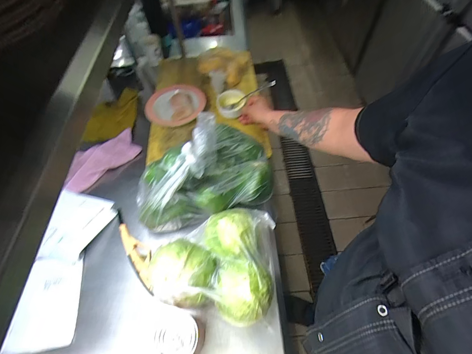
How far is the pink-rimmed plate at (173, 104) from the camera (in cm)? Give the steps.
Endpoints: (145, 115), (206, 97)
Real size ≈ 22.6 cm
Size in the image = √((206 − 145)² + (115 − 97)²) = 64 px
Focal length ≈ 250 px
Depth = focal length × real size ÷ size in the image = 250 × 22.6 ÷ 64 = 88.3 cm
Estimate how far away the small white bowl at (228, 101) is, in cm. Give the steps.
Endpoints: (215, 101), (246, 101)
Real size ≈ 10.9 cm
Size in the image = 246 − 215 = 31 px
Depth = focal length × real size ÷ size in the image = 250 × 10.9 ÷ 31 = 87.9 cm
